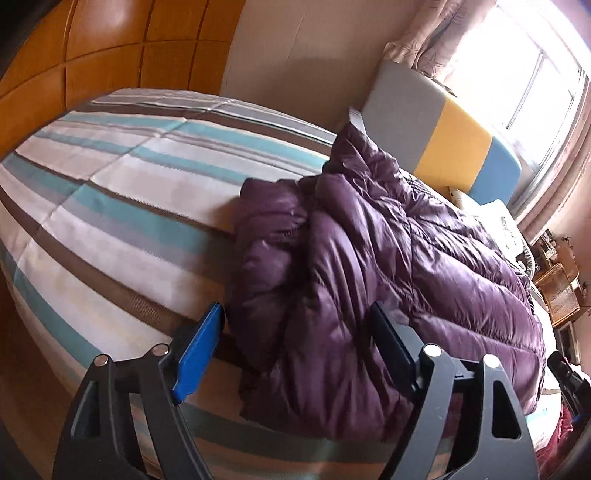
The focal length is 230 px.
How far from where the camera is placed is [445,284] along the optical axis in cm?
12.5

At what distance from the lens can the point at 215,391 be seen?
0.334 ft

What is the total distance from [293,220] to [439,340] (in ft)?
0.375

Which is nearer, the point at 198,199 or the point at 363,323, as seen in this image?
the point at 363,323

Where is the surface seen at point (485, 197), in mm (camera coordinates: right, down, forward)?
(1132, -293, 966)

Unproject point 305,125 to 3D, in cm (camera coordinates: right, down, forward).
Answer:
(2.0, -23.7, 39.8)

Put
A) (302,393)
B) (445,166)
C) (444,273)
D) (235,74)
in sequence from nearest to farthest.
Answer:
(302,393) → (444,273) → (445,166) → (235,74)

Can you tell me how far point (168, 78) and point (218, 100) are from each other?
0.747 meters

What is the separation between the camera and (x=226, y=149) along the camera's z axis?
268mm

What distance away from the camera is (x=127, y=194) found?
0.560ft

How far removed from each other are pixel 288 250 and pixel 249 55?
1552 millimetres

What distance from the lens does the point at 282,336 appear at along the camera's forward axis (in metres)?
0.099

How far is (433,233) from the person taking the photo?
16.5cm

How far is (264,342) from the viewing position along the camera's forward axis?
9.8 centimetres

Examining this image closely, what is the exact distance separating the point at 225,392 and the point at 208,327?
4.7cm

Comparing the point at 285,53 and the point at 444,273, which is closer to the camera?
the point at 444,273

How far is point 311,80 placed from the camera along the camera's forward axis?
1096 millimetres

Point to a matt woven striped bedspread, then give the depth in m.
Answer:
(110,191), 0.166 m
